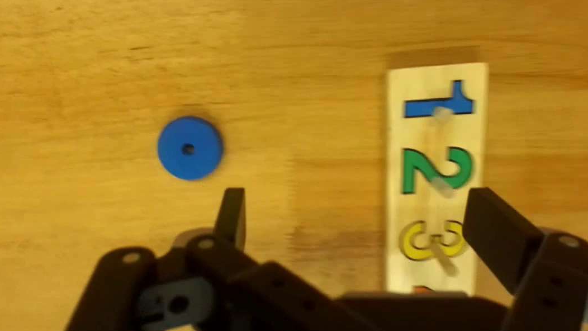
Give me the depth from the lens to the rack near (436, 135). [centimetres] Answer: 24.5 centimetres
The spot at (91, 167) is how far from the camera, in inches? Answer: 9.9 inches
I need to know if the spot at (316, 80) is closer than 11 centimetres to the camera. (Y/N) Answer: N
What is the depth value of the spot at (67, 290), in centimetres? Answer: 27.3 centimetres
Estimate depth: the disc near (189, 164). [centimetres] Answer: 24.5 centimetres
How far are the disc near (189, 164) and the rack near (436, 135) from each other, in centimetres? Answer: 14.8 centimetres
